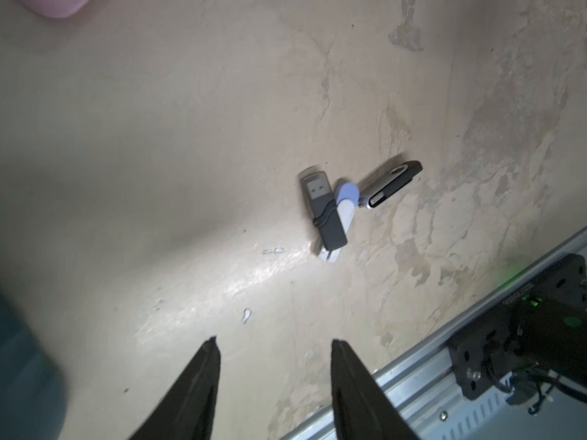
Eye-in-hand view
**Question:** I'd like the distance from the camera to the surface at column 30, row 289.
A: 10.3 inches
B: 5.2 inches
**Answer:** B: 5.2 inches

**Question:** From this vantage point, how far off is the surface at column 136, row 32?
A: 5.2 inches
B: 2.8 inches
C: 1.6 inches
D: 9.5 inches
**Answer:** A: 5.2 inches

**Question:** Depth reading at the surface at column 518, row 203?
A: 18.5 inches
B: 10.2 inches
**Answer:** B: 10.2 inches

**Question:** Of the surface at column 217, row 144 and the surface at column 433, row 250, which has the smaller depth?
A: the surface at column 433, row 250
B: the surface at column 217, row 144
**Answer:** B: the surface at column 217, row 144

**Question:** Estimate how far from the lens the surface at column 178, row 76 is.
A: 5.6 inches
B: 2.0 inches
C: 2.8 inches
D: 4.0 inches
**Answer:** A: 5.6 inches

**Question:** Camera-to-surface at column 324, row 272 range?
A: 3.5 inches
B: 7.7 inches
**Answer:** B: 7.7 inches

